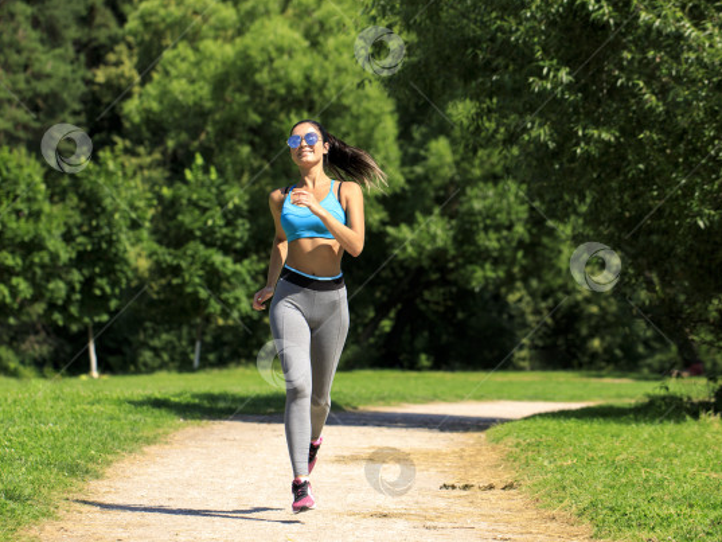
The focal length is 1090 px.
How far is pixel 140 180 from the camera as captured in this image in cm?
4055

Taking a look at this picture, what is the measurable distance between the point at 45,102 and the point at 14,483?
4107 cm

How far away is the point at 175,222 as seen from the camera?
39693 mm

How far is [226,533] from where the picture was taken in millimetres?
6769

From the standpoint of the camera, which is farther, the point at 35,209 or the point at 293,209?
the point at 35,209

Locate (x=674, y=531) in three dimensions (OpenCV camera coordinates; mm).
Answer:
(2013, 1677, 6965)

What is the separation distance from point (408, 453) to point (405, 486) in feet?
9.05

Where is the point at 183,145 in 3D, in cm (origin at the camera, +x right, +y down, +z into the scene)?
(-789, -555, 4826)

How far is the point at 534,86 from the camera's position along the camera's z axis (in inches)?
569

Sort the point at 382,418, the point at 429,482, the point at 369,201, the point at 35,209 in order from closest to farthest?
the point at 429,482
the point at 382,418
the point at 35,209
the point at 369,201

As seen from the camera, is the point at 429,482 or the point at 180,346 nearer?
the point at 429,482

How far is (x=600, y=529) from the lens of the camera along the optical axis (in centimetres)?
726

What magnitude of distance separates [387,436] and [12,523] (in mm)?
7851

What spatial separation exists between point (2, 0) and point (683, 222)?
37.8m

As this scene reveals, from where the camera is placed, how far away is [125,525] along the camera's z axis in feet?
22.9

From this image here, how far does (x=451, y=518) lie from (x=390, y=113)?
118ft

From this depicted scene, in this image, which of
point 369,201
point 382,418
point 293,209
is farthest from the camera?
point 369,201

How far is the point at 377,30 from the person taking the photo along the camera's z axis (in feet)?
57.1

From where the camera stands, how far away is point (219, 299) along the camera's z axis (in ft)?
129

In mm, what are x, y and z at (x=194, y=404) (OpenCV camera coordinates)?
(-2667, 2129, 17335)

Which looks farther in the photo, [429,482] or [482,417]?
[482,417]

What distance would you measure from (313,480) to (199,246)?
30.0m

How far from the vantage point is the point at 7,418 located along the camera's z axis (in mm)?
11986
